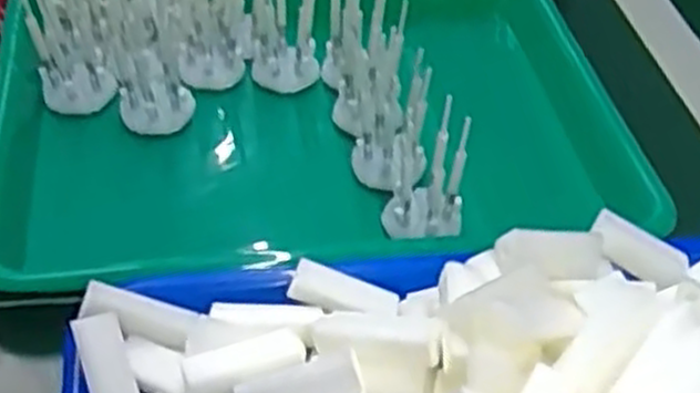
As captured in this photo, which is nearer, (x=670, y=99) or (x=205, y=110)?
(x=205, y=110)

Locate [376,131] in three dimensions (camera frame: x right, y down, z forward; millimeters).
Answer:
(14, -35, 461)

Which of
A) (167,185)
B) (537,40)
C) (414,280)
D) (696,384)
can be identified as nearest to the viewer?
(696,384)

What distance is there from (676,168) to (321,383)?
418 mm

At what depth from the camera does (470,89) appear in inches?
23.40

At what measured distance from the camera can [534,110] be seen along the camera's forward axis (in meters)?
0.60

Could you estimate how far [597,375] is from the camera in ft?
1.03

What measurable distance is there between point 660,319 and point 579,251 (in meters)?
0.06

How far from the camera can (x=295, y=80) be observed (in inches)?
19.84

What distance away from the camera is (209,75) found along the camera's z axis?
19.58 inches

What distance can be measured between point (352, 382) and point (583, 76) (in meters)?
0.35

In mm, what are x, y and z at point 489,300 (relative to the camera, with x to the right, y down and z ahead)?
(52, 39, 320)

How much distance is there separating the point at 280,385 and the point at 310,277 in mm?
59

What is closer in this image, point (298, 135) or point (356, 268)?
point (356, 268)

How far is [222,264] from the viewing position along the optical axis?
14.92 inches

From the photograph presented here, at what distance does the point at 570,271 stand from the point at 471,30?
24.5 centimetres

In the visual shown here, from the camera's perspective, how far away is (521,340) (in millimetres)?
316

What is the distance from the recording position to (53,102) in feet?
1.56

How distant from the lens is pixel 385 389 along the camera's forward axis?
0.34 metres

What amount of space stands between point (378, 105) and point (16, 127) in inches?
7.79

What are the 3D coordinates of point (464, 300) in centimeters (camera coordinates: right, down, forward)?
(4.3, 3.9, 32.2)

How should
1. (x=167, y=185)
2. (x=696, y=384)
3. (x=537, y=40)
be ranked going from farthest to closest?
(x=537, y=40) > (x=167, y=185) > (x=696, y=384)

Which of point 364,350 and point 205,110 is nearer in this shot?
point 364,350
